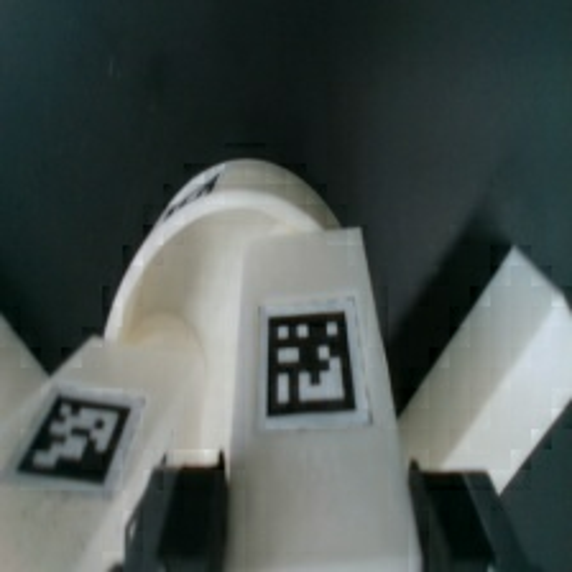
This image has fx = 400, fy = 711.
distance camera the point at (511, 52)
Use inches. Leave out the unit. 5.8
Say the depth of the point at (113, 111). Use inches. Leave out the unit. 5.8
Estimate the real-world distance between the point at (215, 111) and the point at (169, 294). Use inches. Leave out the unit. 1.7
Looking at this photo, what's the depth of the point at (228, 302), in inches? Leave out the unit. 6.1
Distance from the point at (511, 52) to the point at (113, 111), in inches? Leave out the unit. 5.7
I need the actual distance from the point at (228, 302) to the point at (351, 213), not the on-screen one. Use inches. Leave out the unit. 2.0
